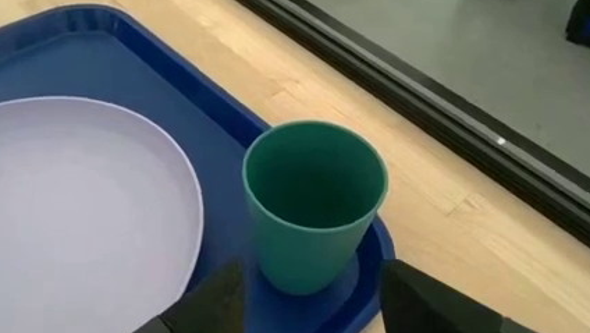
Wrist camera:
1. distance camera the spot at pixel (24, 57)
roughly 44.6 centimeters
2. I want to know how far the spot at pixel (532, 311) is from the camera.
roughly 30.8 centimeters
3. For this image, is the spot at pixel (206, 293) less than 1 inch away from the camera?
no
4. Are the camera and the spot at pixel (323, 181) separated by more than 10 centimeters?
yes
